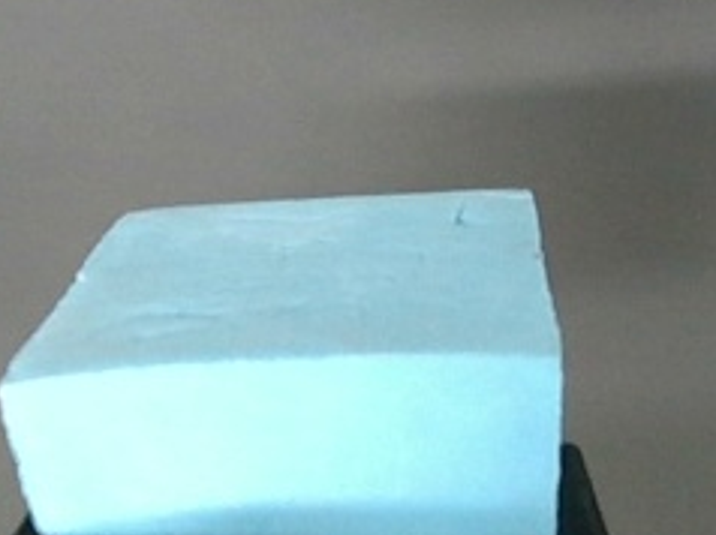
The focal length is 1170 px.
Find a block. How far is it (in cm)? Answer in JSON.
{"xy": [281, 413], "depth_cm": 11.6}
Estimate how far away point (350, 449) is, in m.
0.117
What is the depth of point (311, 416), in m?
0.116
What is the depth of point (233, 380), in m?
0.115
